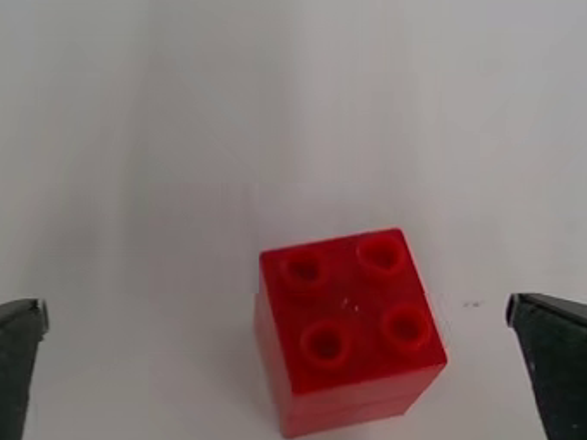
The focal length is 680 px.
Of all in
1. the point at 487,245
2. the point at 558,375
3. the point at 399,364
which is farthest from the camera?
the point at 487,245

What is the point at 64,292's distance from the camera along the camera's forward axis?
0.167 m

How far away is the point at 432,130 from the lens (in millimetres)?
204

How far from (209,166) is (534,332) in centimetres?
11.5

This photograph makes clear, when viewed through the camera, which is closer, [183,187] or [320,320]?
[320,320]

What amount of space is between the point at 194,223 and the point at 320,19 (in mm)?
86

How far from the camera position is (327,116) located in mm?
205

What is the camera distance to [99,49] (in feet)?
0.696

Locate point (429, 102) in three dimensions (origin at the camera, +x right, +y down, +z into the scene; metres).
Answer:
(0.040, -0.035, 0.210)

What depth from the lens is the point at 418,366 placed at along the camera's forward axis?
0.127 meters

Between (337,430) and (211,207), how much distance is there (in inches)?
2.69

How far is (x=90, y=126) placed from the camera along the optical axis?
7.75 inches

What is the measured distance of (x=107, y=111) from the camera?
200 millimetres

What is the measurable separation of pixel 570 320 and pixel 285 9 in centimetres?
16.4

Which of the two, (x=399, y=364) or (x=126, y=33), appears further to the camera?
(x=126, y=33)

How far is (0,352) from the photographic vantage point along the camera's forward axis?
82 millimetres

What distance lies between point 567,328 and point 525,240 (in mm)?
99

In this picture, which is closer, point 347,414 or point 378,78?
point 347,414

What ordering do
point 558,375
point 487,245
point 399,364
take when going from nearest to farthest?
point 558,375
point 399,364
point 487,245

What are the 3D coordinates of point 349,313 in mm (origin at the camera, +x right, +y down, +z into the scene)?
(11, 18, 132)

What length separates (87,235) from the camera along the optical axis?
6.99 inches

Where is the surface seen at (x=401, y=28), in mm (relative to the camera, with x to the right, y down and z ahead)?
(34, -62, 226)

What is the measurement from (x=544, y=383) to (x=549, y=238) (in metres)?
0.098
